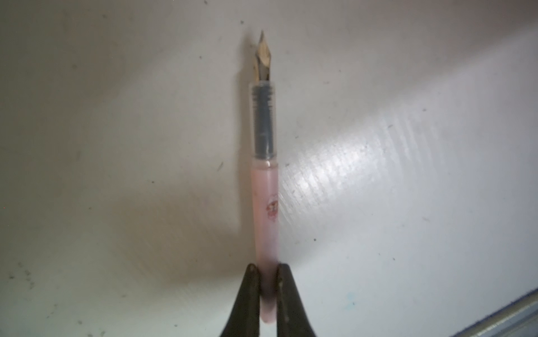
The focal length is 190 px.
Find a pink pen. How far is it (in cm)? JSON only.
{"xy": [262, 89], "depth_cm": 7.4}
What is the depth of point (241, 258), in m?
0.100
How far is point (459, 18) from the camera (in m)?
0.080
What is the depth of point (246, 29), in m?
0.073
